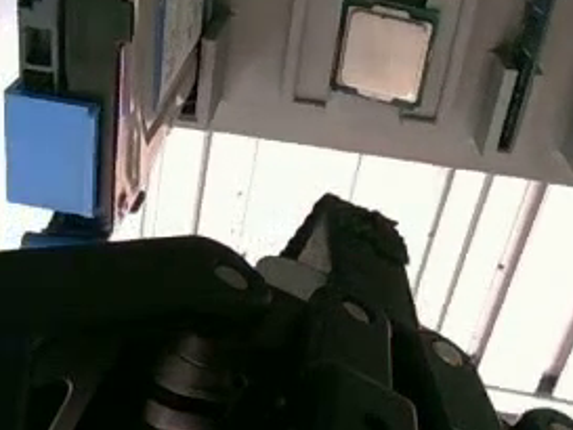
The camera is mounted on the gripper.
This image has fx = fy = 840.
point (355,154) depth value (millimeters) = 353
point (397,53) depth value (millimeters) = 316
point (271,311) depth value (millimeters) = 120
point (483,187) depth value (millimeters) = 357
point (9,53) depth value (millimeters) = 344
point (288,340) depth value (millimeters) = 119
